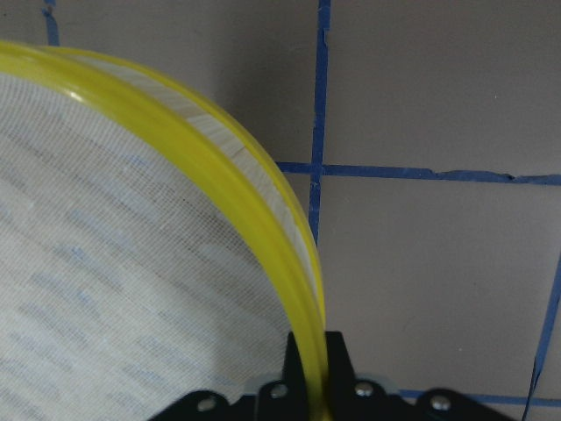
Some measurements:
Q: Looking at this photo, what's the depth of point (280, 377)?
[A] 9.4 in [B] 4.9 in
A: [B]
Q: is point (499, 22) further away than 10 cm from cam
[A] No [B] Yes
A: [B]
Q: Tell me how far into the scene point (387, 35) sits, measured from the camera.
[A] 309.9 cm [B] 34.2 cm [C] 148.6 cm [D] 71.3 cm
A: [B]
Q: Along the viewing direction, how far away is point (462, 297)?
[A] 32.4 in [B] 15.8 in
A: [B]
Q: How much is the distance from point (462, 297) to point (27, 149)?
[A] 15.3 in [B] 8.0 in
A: [A]
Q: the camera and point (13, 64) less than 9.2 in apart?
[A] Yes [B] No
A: [A]
